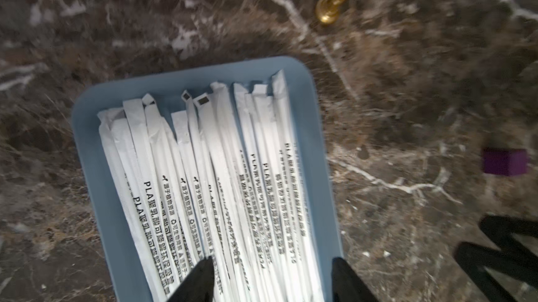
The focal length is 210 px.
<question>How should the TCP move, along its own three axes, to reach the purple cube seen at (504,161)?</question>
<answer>290 mm to the right, 39 mm down and 158 mm forward</answer>
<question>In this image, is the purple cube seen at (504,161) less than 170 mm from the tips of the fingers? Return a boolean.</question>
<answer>false</answer>
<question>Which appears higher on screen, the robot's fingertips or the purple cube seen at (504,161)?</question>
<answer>the purple cube seen at (504,161)</answer>
